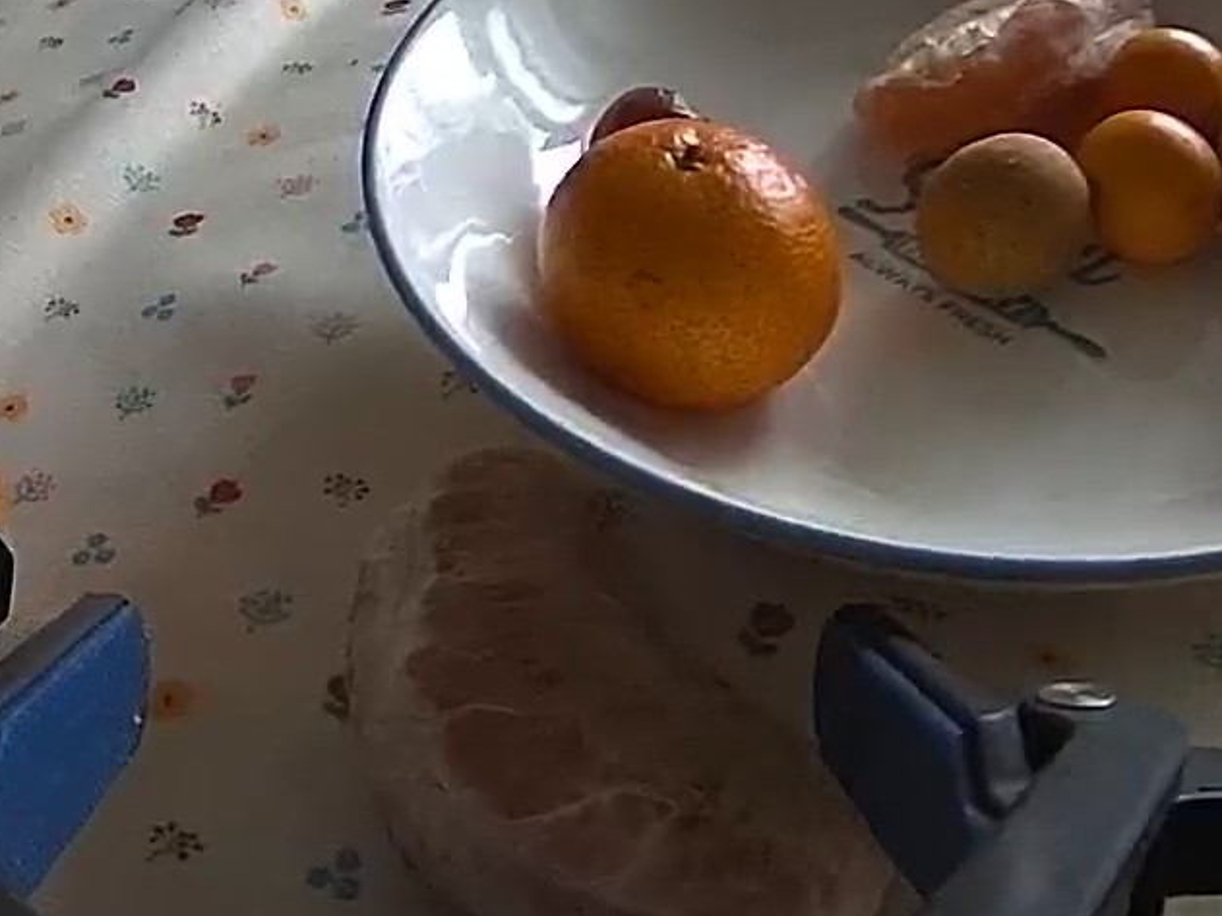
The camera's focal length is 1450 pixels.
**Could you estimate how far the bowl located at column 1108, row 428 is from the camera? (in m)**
Somewhere near 0.19 m.

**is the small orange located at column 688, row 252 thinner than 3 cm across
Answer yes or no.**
No.

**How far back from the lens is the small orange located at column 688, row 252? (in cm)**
It's roughly 19 cm from the lens.

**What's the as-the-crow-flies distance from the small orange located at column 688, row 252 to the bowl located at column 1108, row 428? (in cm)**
The distance is about 7 cm.

